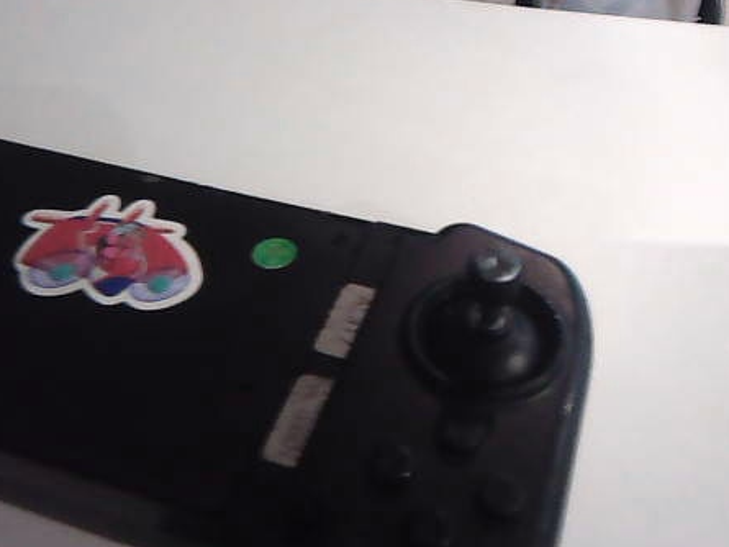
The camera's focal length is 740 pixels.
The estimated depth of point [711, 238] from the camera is 20.9 cm.
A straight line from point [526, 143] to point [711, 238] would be 6.5 cm long.
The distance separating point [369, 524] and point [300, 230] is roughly 8.2 cm.
